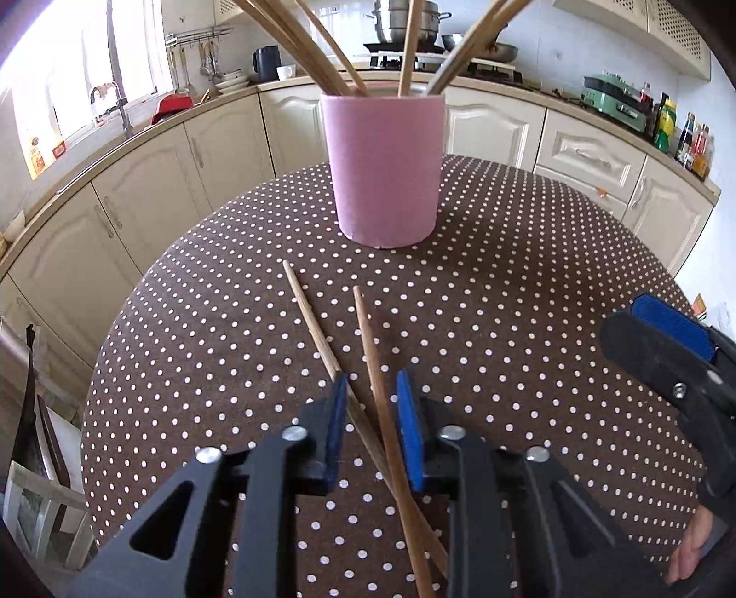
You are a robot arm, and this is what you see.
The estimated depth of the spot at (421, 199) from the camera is 208 millimetres.
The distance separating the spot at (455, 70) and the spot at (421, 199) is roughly 107 millimetres.
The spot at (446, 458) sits 71 millimetres from the camera.
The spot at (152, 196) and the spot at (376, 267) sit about 1228 millimetres from each other.
